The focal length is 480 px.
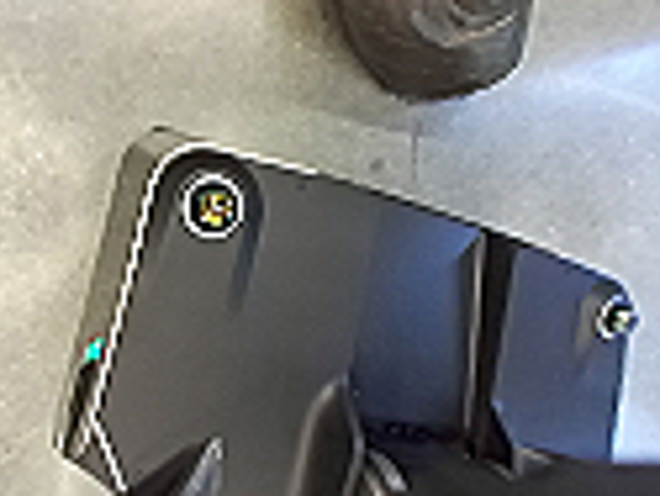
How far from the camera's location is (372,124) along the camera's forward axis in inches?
31.48

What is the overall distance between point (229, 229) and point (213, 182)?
0.145ft

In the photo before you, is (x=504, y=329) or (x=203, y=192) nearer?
(x=203, y=192)

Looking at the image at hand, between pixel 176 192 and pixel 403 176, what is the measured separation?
0.523 metres

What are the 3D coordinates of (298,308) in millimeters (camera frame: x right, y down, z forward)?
(-31, 58, 453)

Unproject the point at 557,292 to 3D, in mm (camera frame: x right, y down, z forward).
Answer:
(280, 56, 626)

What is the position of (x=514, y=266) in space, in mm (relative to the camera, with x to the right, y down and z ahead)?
(218, 22, 595)

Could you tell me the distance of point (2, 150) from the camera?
58.7 centimetres

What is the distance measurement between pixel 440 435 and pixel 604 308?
0.278 metres

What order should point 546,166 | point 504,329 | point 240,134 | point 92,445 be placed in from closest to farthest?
1. point 92,445
2. point 504,329
3. point 240,134
4. point 546,166

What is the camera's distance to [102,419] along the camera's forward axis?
1.232ft

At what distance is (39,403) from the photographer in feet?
2.129

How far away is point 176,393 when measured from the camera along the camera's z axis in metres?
0.403

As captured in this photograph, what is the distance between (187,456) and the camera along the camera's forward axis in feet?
0.343

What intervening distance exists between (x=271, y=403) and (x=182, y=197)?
204 millimetres

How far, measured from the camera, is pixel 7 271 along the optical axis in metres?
0.614

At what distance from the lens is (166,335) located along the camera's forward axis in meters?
0.400

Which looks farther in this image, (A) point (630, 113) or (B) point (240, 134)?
(A) point (630, 113)

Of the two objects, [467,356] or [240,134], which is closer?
[467,356]

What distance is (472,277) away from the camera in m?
0.613

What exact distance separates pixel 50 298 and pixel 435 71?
0.630 metres

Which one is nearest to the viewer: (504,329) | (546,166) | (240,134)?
(504,329)

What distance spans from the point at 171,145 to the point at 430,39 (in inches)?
15.20
